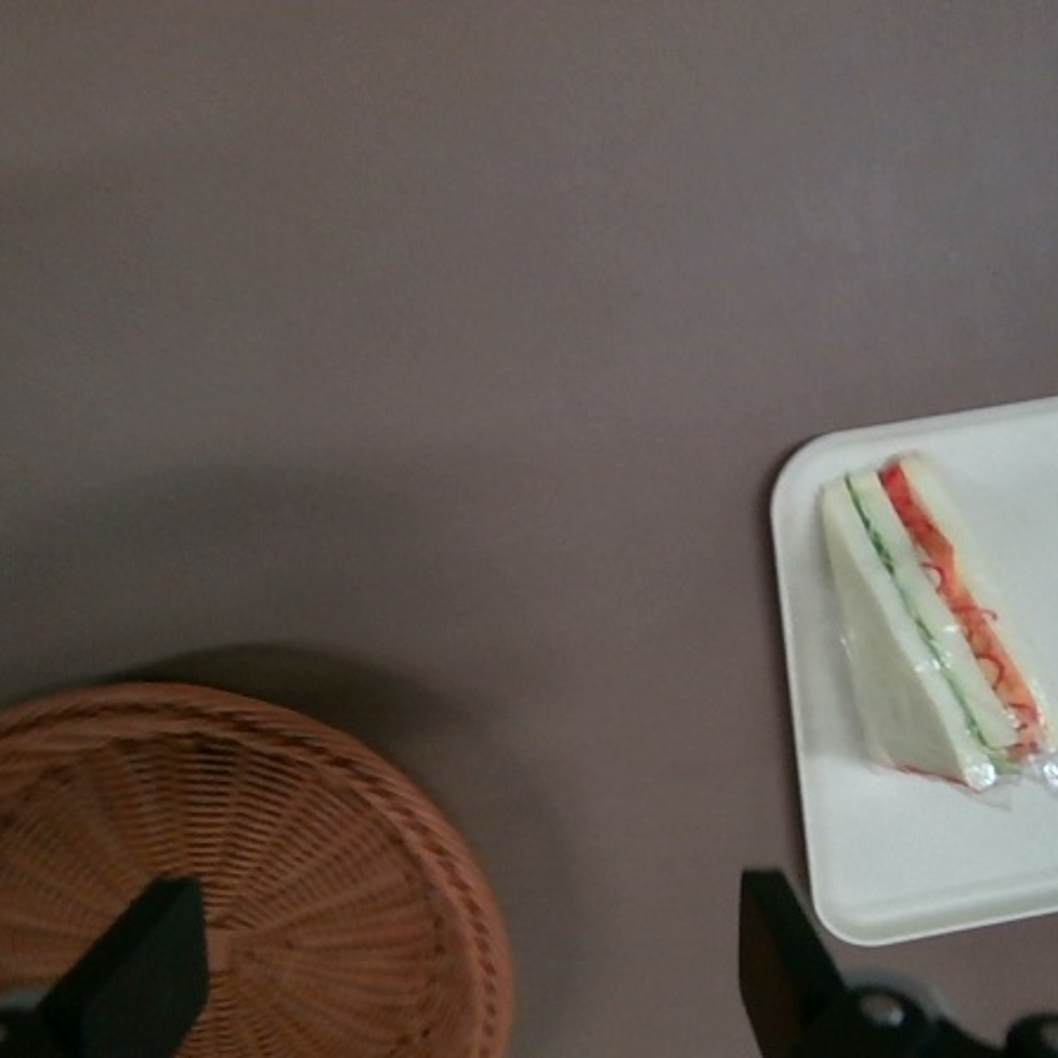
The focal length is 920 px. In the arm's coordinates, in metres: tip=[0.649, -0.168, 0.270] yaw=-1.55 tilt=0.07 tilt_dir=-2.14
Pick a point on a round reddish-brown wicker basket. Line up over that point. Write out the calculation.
Round reddish-brown wicker basket: pixel (360, 955)
Going straight down, the gripper lands at: (530, 575)
Gap right in the picture ≈ -0.090 m
Gap up in the picture ≈ -0.186 m
Picture right, in the arm's axes = (cos(yaw), sin(yaw)) = (cos(-1.55), sin(-1.55)) = (0.021, -1.000)
Picture up, in the arm's axes = (-sin(yaw), cos(yaw)) = (1.000, 0.021)
Move = gap right × picture right + gap up × picture up = -0.090 × (0.021, -1.000) + (-0.186) × (1.000, 0.021) = (-0.188, 0.086) m
New position = tip + move = (0.649, -0.168) + (-0.188, 0.086) = (0.461, -0.082) m
Length of the move = √((-0.188)² + 0.086²) = 0.207 m
Lined up to begin with (within 0.02 m)? 0.207 ≥ 0.02, so no
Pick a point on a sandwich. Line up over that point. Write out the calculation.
Sandwich: pixel (952, 707)
Going straight down, the gripper lands at: (530, 575)
Gap right in the picture ≈ 0.162 m
Gap up in the picture ≈ -0.038 m
Picture right, in the arm's axes = (cos(yaw), sin(yaw)) = (cos(-1.55), sin(-1.55)) = (0.021, -1.000)
Picture up, in the arm's axes = (-sin(yaw), cos(yaw)) = (1.000, 0.021)
Move = gap right × picture right + gap up × picture up = 0.162 × (0.021, -1.000) + (-0.038) × (1.000, 0.021) = (-0.035, -0.163) m
New position = tip + move = (0.649, -0.168) + (-0.035, -0.163) = (0.614, -0.331) m
Length of the move = √((-0.035)² + (-0.163)²) = 0.167 m
Lined up to begin with (within 0.02 m)? 0.167 ≥ 0.02, so no
